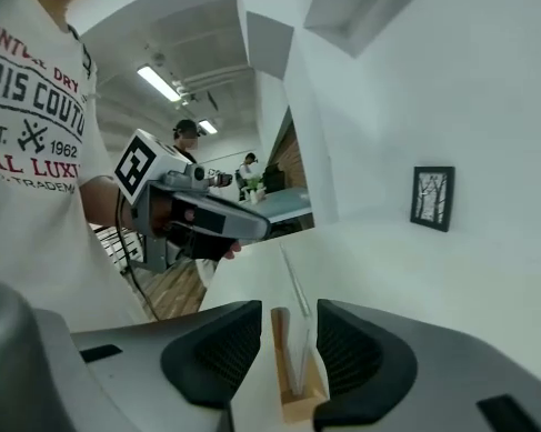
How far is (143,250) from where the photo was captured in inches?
7.32

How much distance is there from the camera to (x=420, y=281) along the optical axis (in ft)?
0.64

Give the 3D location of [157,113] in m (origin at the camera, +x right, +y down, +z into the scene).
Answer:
(-2.559, -2.252, 3.105)

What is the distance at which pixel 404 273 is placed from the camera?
0.737ft

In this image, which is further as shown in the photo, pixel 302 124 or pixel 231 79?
pixel 231 79

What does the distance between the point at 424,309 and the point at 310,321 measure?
0.16 m

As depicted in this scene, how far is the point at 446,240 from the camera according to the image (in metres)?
0.25

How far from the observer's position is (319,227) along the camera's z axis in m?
0.53

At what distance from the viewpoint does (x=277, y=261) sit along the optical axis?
0.40 metres

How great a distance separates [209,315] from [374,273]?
11.24 inches

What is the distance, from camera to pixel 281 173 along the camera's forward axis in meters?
2.55

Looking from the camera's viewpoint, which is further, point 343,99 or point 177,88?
point 177,88

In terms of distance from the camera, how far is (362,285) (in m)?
0.24

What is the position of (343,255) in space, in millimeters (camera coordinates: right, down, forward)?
(159, 88, 339)

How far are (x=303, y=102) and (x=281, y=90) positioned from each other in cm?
73.6

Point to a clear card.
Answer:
[302,303]

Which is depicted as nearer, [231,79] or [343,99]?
[343,99]

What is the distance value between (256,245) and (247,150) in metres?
4.06
